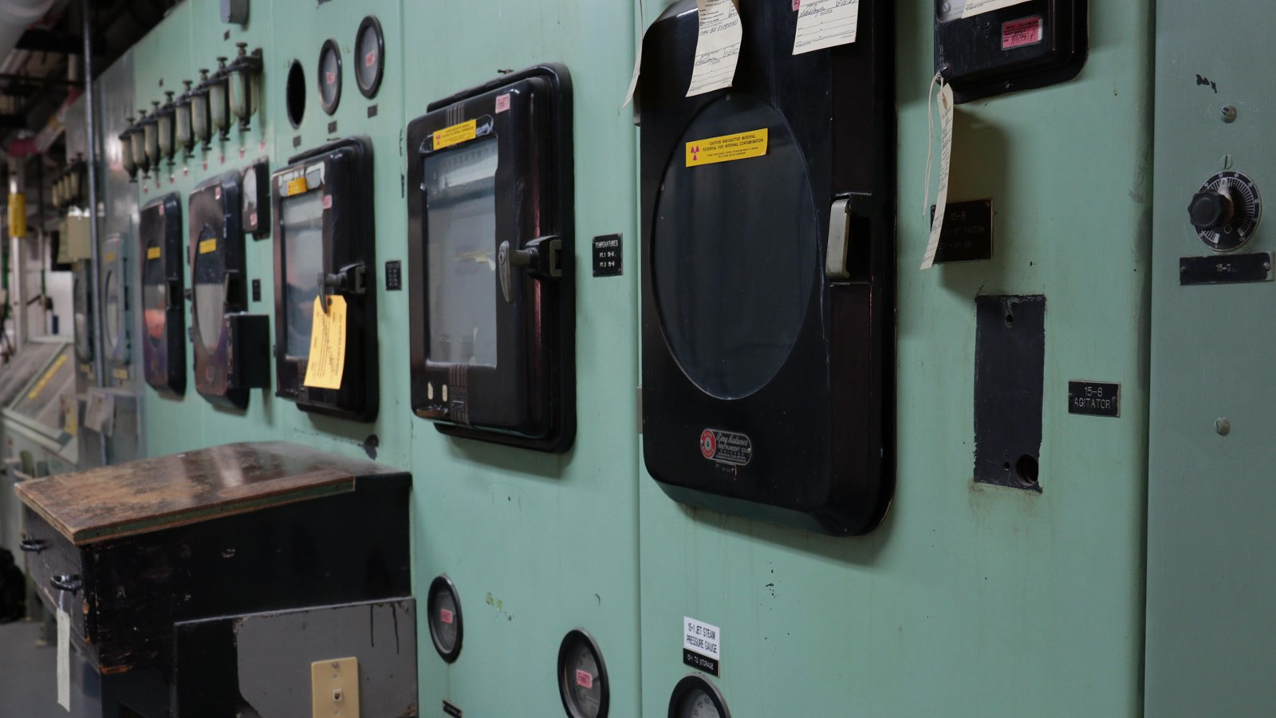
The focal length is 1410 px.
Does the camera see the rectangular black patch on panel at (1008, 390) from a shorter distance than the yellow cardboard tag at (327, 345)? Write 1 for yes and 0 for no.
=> 1
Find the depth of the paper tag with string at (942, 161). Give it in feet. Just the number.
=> 4.0
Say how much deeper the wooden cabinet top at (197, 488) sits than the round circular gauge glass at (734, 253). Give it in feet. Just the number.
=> 2.0
